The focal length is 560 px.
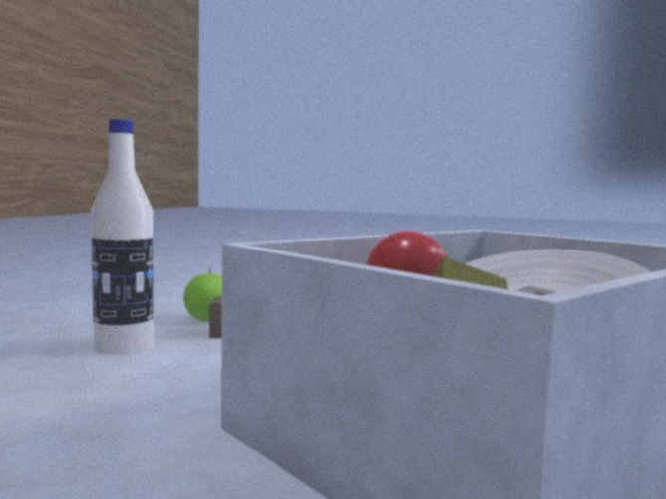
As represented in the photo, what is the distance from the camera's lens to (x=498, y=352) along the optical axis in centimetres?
29.1

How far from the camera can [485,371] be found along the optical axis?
297mm

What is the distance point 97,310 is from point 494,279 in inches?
20.00

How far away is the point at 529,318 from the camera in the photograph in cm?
27.7

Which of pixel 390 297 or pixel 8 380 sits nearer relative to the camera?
pixel 390 297

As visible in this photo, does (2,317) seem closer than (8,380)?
No

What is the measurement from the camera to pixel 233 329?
1.576 feet

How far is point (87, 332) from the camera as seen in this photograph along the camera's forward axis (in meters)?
0.809

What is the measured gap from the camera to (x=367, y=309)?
35.9 centimetres

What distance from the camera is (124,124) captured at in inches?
27.43

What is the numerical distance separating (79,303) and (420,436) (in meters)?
0.841

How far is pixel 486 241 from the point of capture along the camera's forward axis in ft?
2.415

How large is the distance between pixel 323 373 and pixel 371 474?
0.073 meters

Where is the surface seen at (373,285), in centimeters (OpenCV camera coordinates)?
(2.5, 2.3, 35.4)

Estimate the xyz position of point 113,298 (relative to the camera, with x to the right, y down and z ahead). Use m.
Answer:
(-0.278, 0.062, 0.696)

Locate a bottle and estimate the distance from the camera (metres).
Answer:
(122,253), 0.691 metres

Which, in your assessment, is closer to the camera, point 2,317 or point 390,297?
point 390,297

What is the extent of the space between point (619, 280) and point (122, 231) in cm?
55.9
